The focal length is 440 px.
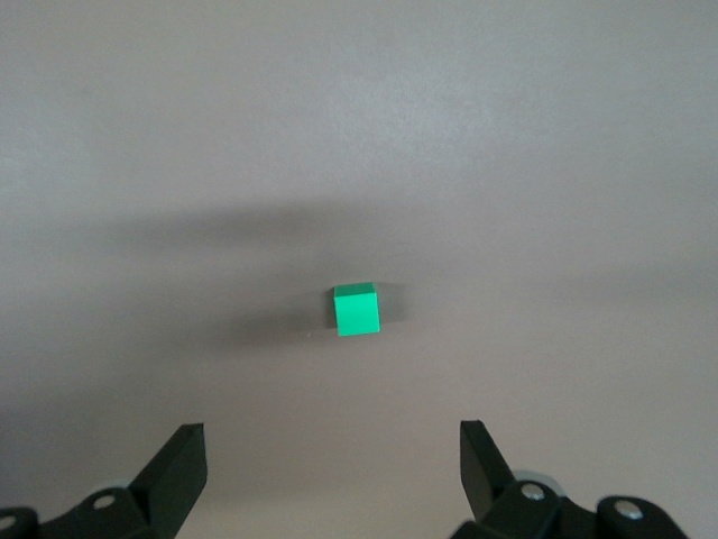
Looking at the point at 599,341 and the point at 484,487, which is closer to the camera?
the point at 484,487

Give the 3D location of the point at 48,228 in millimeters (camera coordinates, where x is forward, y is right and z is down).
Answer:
(369, -268, -37)

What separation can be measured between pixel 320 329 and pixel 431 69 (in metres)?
0.242

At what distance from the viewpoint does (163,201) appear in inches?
14.44

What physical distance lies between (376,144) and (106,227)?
24.2 cm

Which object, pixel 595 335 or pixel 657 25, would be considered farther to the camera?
pixel 595 335

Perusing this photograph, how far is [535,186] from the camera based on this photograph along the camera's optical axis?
0.374 metres

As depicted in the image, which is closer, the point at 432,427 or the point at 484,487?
the point at 484,487

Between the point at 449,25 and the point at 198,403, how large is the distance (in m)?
0.399

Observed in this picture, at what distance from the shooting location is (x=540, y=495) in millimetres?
101

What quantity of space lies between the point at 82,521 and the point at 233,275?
29.7 cm

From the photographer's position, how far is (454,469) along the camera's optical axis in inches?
17.33

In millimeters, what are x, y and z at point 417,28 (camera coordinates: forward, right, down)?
(340, 44, -191)

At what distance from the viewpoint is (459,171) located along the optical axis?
1.210 feet

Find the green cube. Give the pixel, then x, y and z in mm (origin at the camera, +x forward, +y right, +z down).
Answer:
(357, 310), at (366, -4, 33)

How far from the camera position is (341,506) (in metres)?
0.446

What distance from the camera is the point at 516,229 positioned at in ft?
1.256

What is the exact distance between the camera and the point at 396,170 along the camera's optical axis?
1.204 ft
